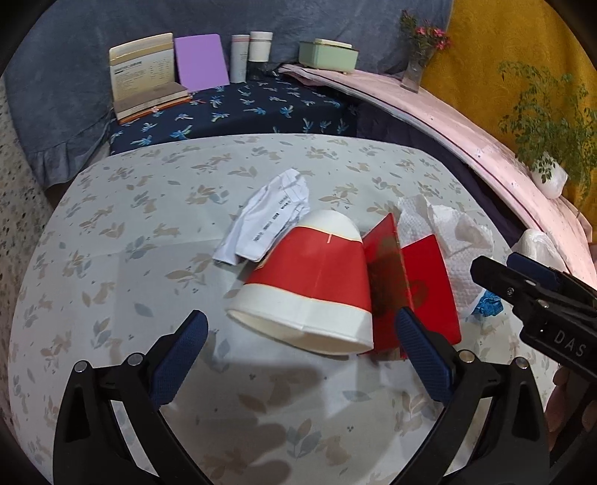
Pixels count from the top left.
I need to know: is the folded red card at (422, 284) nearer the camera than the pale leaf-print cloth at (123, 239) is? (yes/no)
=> Yes
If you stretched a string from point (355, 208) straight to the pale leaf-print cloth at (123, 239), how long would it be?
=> 0.240m
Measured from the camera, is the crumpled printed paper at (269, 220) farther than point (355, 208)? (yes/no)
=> No
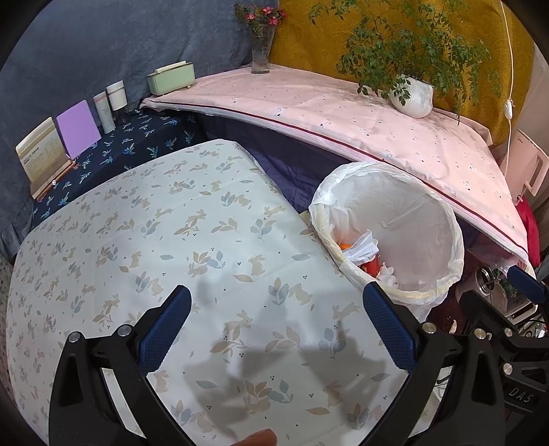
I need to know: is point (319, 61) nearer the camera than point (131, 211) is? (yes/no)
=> No
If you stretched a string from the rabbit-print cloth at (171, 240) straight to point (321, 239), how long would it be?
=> 0.190m
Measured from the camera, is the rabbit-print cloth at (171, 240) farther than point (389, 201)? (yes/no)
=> No
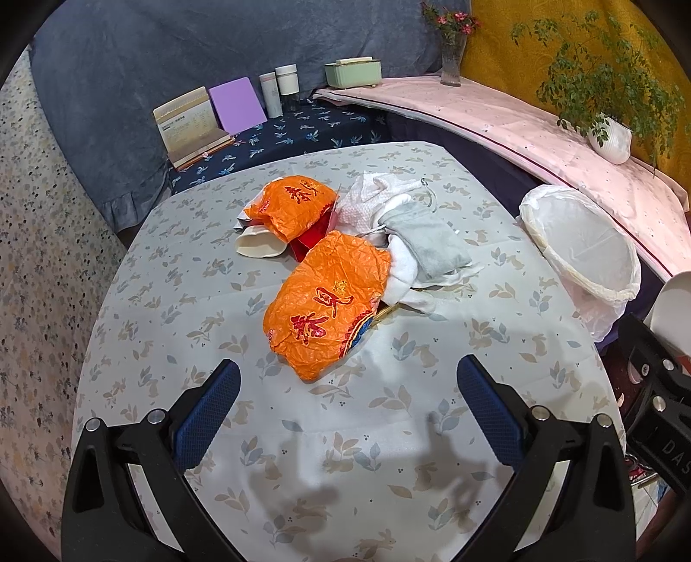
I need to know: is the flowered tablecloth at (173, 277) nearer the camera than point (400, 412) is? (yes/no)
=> No
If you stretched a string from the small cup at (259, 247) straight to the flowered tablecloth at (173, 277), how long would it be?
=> 0.149m
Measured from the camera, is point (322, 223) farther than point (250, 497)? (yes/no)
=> Yes
